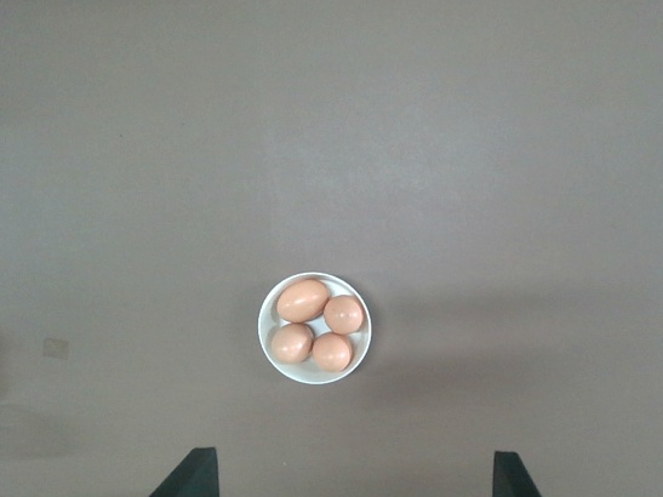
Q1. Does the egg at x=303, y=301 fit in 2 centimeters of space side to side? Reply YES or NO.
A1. NO.

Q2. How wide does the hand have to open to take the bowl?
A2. 12.0 centimeters.

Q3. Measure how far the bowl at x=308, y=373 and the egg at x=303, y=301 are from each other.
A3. 7.9 centimeters.

